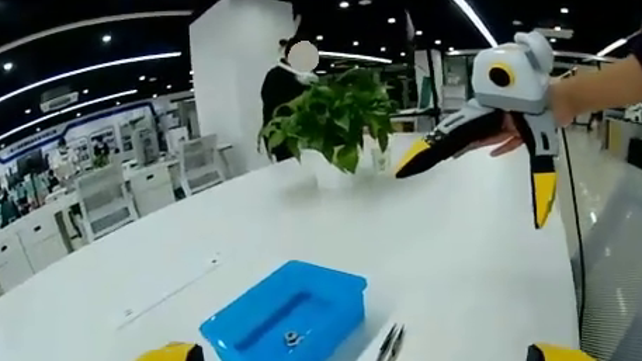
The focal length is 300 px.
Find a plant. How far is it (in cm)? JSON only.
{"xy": [346, 106], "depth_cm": 70.2}
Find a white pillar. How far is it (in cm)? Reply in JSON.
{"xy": [233, 38], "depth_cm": 264.0}
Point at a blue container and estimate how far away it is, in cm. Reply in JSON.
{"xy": [283, 327], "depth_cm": 33.4}
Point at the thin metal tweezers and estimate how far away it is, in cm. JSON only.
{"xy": [389, 351], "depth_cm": 29.1}
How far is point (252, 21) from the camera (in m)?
2.78
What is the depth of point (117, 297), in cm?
39.3
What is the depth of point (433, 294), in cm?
37.3
